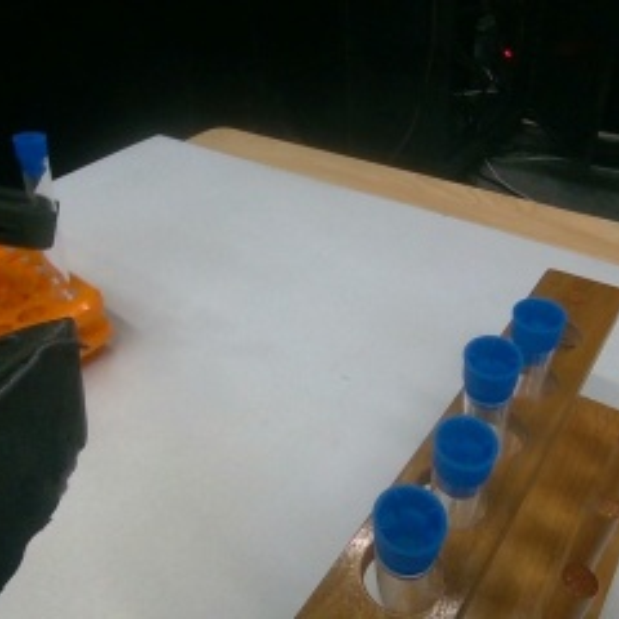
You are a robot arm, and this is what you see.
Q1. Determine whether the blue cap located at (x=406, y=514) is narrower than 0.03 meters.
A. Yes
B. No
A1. A

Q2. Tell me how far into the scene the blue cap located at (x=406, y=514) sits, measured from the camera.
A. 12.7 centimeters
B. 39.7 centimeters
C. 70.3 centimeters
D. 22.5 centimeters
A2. A

